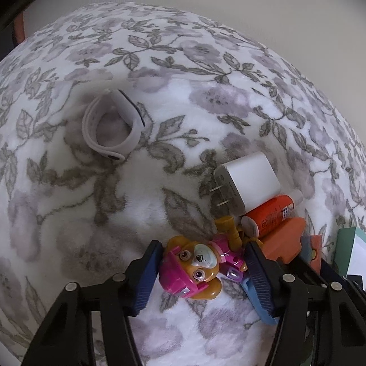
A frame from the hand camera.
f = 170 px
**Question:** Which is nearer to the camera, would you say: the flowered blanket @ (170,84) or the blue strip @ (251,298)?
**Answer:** Going with the blue strip.

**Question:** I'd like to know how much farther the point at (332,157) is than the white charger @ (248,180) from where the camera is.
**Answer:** Looks like 7.4 cm.

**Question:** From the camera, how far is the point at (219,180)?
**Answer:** Depth: 13.6 cm.

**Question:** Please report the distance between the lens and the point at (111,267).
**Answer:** Its depth is about 10.7 cm.

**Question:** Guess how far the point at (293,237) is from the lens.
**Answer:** Depth: 12.1 cm.

